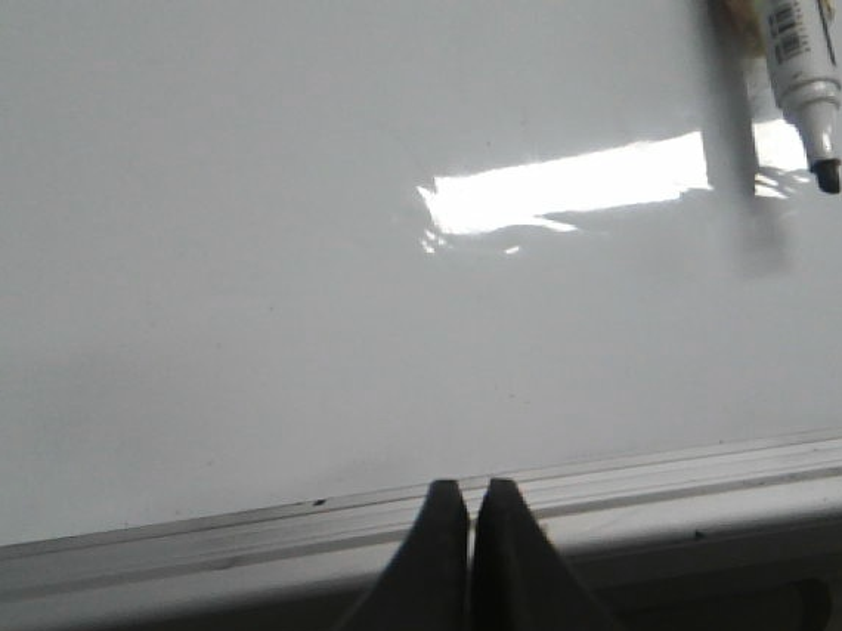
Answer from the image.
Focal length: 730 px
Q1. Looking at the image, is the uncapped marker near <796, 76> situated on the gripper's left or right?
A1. Right.

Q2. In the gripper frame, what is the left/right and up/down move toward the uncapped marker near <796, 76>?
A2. Shift 0.10m to the right and 0.06m up.

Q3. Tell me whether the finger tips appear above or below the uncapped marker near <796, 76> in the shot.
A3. The finger tips appear below the uncapped marker near <796, 76> in the shot.

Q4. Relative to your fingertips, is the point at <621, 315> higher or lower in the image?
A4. The point at <621, 315> is higher in the image.

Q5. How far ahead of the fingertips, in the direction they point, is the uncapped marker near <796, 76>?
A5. It's 0.14m.

